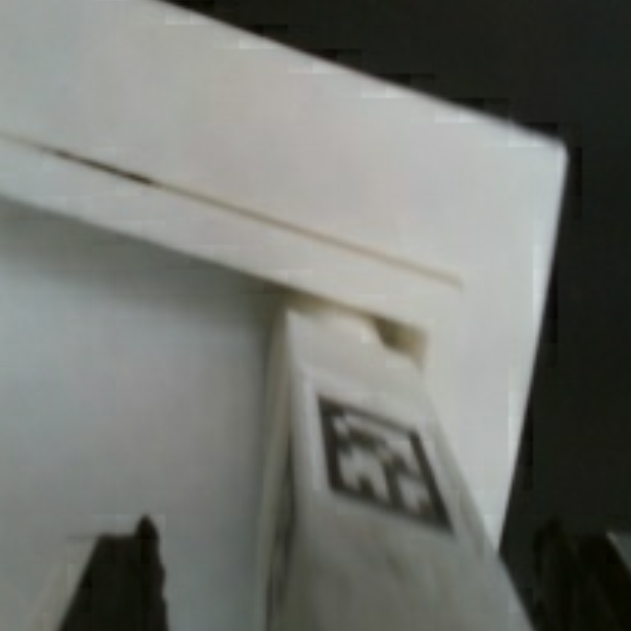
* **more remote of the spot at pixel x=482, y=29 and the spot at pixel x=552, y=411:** The spot at pixel x=552, y=411.
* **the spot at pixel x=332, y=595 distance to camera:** 0.058m.
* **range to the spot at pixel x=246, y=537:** 0.148m.
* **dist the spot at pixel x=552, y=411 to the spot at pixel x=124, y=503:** 0.132m.
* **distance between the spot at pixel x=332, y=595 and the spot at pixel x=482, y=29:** 0.105m.
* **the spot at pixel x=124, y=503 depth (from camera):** 0.143m.
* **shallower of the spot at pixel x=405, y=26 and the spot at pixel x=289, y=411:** The spot at pixel x=289, y=411.
